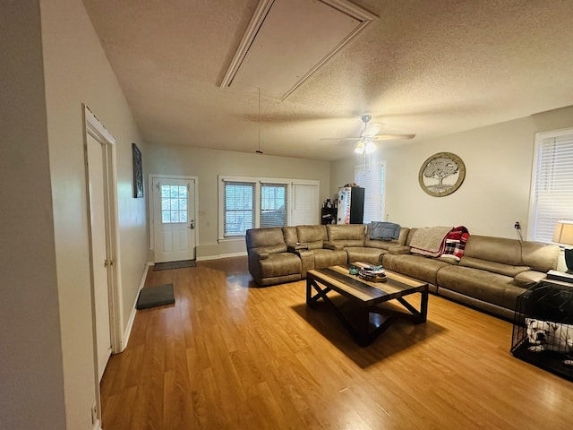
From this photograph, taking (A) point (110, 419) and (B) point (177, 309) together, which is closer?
(A) point (110, 419)

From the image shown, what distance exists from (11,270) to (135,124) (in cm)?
335

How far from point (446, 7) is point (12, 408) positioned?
2.91 metres

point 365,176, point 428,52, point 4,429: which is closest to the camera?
point 4,429

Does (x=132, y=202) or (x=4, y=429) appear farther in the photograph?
(x=132, y=202)

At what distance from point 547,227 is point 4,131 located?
5152 mm

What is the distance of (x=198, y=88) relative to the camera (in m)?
2.45

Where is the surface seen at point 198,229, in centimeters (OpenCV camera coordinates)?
(-211, 35, 553)

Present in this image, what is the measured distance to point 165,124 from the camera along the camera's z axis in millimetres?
3723

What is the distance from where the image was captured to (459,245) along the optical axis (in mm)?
3855

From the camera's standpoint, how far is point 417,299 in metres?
3.36

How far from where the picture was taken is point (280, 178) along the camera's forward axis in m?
6.37

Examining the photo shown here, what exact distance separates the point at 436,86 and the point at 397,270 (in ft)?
9.50

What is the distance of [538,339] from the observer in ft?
7.11

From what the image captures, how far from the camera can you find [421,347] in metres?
2.28

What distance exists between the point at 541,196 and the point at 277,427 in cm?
425

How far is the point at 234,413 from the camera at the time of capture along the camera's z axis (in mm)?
1563

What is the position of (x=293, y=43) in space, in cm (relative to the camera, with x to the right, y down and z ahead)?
(5, -124, 167)

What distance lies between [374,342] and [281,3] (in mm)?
2873

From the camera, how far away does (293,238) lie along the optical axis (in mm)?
4805

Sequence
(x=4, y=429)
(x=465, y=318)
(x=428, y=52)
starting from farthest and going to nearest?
(x=465, y=318)
(x=428, y=52)
(x=4, y=429)

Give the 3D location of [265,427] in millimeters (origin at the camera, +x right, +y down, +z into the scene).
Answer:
(-133, 1345, 1459)

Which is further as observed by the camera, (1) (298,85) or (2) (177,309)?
(2) (177,309)
